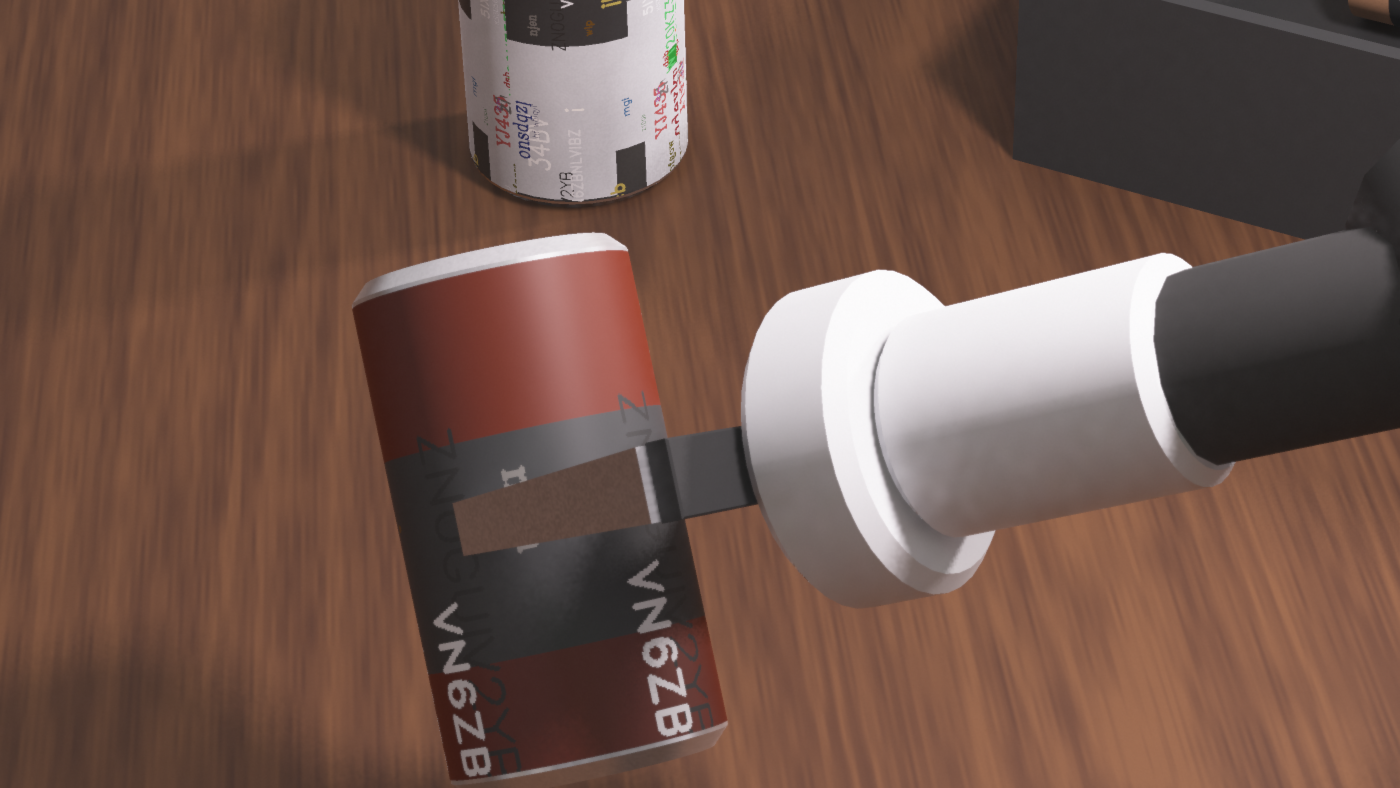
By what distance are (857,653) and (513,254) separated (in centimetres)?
22.0

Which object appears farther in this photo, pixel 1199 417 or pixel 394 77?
pixel 394 77

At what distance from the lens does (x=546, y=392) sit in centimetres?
74.1

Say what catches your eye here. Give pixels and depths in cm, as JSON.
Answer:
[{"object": "can", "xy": [549, 614], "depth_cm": 73.8}]

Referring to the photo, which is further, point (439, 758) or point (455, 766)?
point (439, 758)

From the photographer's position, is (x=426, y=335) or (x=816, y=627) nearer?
(x=426, y=335)

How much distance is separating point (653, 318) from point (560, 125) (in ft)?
0.247

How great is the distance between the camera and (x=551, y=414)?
29.17 inches

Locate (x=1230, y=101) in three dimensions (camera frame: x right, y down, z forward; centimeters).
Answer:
(17.0, -9.4, 105.6)

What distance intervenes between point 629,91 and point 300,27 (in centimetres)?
17.6

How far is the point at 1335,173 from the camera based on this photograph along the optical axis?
3.448ft

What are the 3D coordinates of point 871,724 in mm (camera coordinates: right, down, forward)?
(47, 90, 894)

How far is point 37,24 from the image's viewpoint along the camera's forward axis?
1198 mm

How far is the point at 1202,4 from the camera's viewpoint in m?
1.045

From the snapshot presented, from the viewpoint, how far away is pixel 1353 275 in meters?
0.639

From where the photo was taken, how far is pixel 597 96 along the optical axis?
106.6 centimetres

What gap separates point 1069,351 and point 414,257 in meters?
0.442

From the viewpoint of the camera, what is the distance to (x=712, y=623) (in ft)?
3.045
